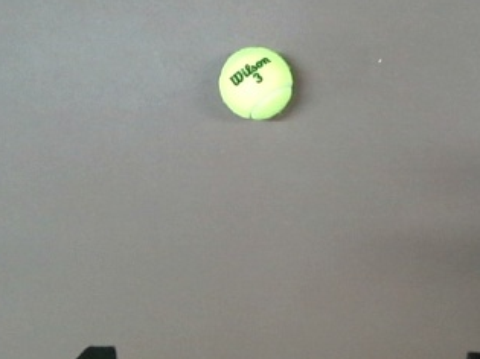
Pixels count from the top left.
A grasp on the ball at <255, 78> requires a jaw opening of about 3 in.
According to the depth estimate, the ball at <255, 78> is 21 in from the camera.
